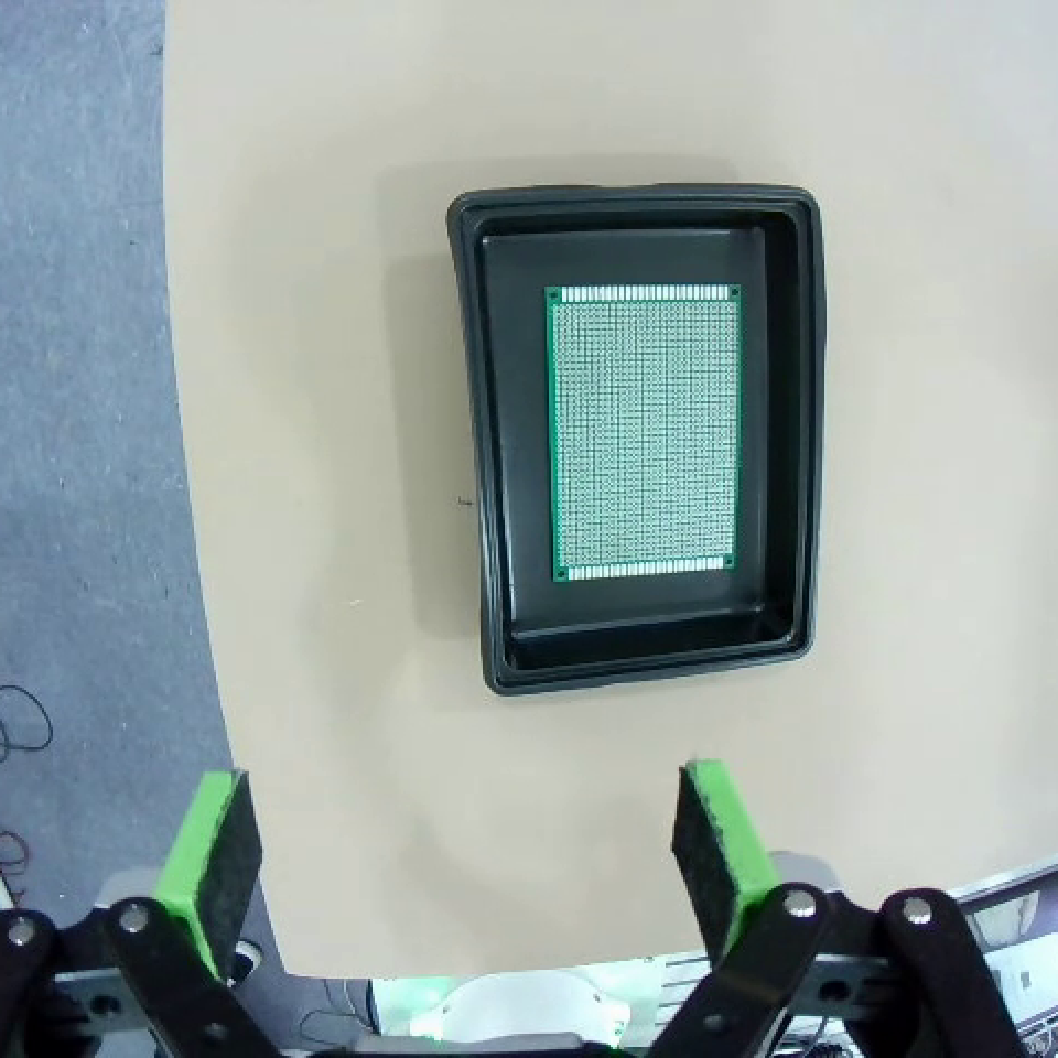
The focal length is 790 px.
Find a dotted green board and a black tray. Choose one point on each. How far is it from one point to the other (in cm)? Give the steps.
Dotted green board: pixel (644, 358), depth ≈ 30.3 cm
Black tray: pixel (525, 241), depth ≈ 28.7 cm
Offset in the image plane ≈ 6.3 cm
Depth offset = 30.3 - 28.7 = 1.6 cm
Total distance = √(offset in the image plane² + depth offset²) = √(6.3² + 1.6²) = 6.5 cm
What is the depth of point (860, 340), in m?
0.304
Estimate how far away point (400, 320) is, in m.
0.297
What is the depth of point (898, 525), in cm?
33.1
